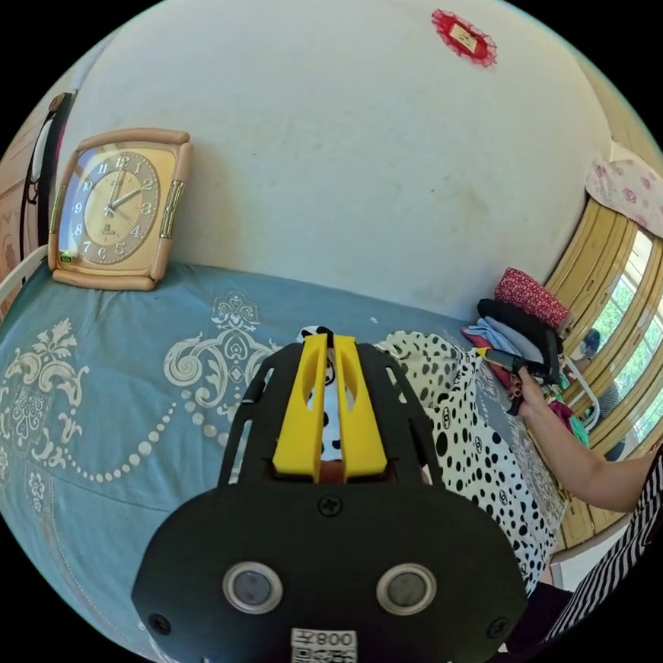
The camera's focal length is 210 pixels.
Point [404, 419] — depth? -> That's 0.074 meters.
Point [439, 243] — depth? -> That's 0.688 meters.
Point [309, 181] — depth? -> That's 0.471 meters.
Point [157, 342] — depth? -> That's 0.306 meters.
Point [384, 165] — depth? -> That's 0.478 meters.
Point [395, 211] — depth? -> That's 0.580 meters.
